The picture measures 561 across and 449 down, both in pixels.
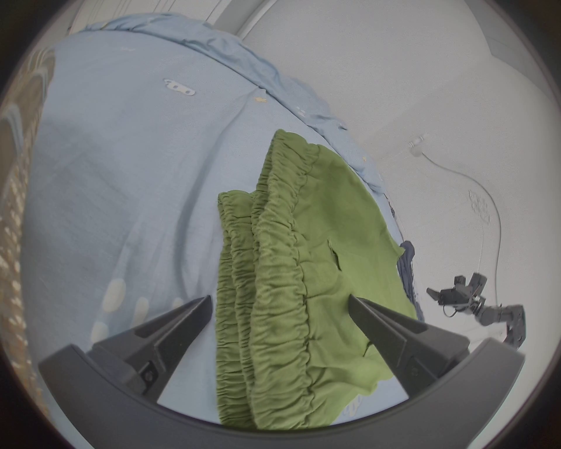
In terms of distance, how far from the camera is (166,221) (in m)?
0.08

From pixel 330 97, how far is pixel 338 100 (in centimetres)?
8.3

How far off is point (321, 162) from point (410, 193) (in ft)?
3.83

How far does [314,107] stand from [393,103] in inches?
56.72

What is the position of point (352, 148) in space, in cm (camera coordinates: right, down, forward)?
(30.0, -31.6, 55.5)

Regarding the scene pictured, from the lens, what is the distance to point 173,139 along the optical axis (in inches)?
3.98

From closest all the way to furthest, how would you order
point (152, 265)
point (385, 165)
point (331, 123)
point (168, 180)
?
1. point (152, 265)
2. point (168, 180)
3. point (331, 123)
4. point (385, 165)

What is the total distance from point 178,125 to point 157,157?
0.166 feet

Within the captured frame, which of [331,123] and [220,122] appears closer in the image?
[220,122]

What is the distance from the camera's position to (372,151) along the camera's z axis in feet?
4.28

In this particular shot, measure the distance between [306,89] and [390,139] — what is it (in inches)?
47.08

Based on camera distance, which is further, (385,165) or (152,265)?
(385,165)

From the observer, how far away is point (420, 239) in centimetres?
72.3

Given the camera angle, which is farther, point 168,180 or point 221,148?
point 221,148

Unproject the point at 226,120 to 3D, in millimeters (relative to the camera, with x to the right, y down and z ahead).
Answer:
(-68, -131, 162)

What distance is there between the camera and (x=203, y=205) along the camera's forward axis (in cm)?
10.0

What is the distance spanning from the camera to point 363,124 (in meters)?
1.28

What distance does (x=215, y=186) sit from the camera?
11.4cm

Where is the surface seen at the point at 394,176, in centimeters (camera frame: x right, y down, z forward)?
(89.1, -37.5, 97.9)

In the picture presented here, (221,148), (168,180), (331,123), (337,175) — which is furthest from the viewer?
(331,123)

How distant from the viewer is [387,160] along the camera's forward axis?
3.470 feet

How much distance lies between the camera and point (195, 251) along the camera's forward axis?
8.4cm

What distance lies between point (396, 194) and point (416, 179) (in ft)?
0.62
